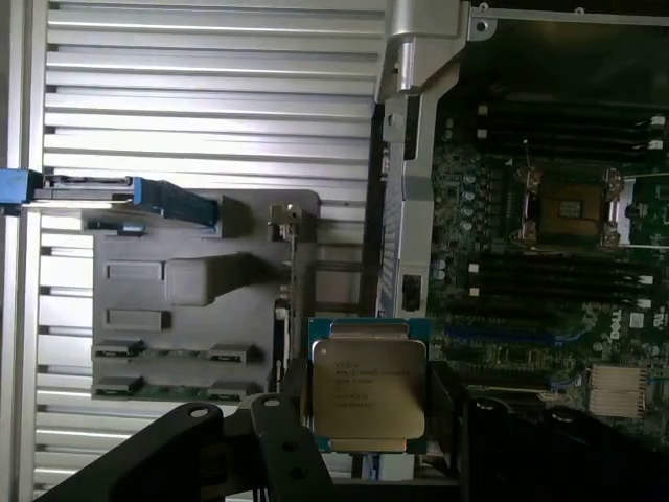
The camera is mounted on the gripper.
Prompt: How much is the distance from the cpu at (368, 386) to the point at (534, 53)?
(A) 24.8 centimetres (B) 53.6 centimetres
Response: A

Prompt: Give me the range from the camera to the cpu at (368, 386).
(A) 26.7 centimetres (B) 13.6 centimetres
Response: B

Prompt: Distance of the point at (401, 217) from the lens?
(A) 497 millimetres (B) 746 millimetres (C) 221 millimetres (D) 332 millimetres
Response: C

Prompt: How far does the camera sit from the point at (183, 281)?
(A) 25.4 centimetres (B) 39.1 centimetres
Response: A

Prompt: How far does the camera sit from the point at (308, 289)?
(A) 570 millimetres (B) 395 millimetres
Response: B

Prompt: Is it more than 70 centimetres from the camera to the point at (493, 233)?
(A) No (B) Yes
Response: A

